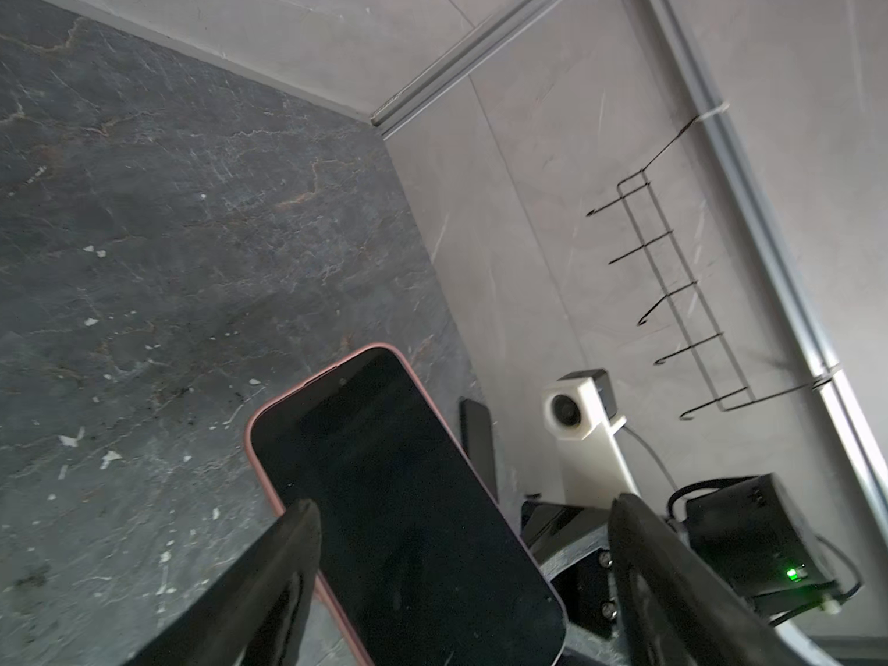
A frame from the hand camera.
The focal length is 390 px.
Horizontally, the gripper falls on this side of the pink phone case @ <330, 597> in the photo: right
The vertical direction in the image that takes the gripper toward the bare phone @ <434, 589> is down.
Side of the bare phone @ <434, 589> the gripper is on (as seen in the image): right
